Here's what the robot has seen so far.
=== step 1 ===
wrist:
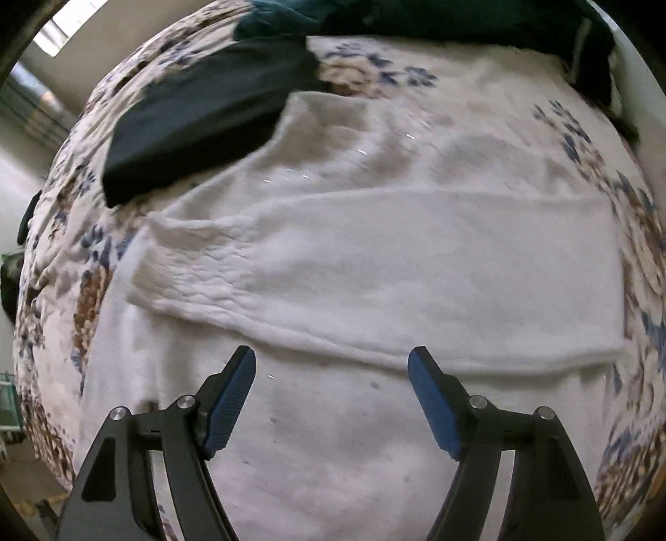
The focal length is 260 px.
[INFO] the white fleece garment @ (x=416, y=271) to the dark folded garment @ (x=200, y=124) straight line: 285 mm
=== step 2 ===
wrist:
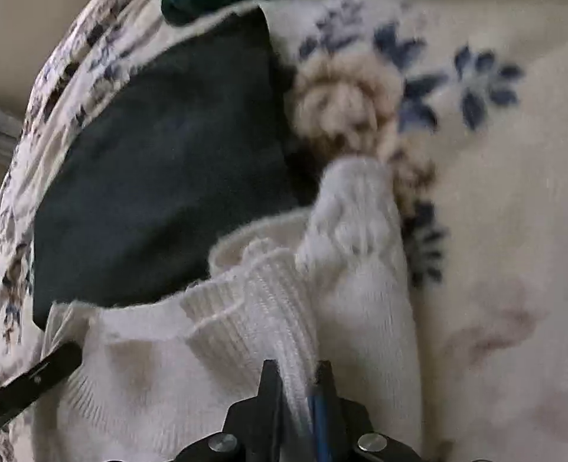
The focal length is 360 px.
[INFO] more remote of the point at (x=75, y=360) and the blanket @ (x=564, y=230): the point at (x=75, y=360)
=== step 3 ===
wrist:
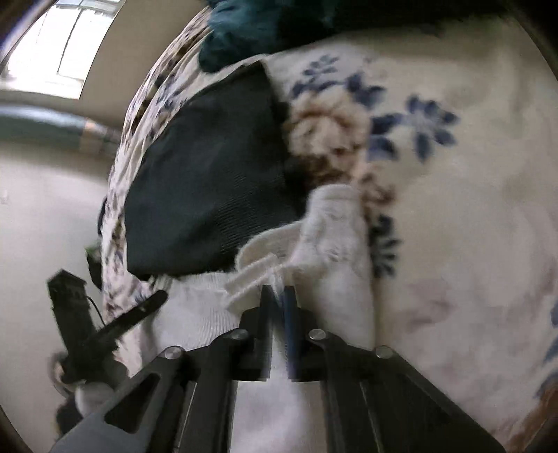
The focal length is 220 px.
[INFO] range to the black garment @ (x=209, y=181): 231 mm
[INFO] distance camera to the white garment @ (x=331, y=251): 139 mm
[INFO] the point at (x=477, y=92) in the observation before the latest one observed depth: 184 mm
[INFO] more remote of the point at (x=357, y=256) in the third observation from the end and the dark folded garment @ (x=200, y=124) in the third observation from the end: the dark folded garment @ (x=200, y=124) in the third observation from the end
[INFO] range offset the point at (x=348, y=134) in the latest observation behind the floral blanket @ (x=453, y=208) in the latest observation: 54 mm
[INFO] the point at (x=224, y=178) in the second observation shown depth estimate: 249 mm
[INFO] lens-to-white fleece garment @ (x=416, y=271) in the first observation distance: 178 mm
